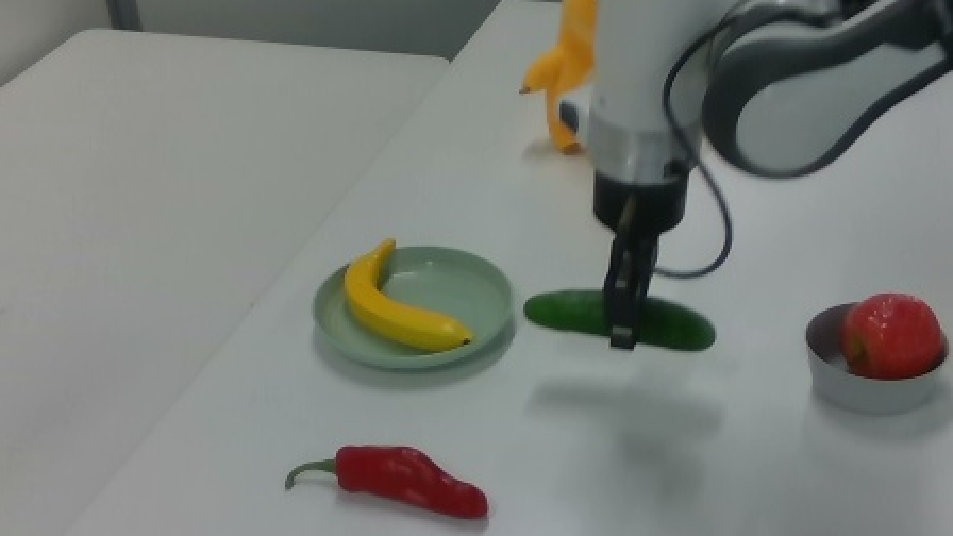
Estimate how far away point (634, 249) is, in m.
1.036
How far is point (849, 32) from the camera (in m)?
0.826
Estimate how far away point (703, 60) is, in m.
0.933
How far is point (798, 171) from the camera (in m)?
0.870
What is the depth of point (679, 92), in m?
0.943
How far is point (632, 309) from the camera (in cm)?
104.6
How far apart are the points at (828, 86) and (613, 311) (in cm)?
28.5
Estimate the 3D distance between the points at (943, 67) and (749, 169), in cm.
13.5
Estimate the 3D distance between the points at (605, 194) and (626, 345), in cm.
14.9
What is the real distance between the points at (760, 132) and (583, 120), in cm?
19.1
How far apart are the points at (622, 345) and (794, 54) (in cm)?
34.0
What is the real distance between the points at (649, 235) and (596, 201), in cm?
5.0
